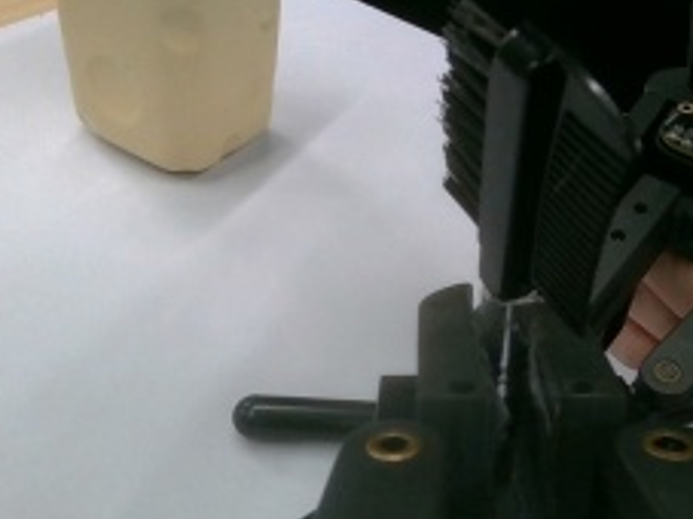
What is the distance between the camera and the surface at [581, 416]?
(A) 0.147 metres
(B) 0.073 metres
B
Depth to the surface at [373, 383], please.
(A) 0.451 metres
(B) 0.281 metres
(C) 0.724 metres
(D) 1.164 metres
B
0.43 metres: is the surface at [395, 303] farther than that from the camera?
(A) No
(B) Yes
A
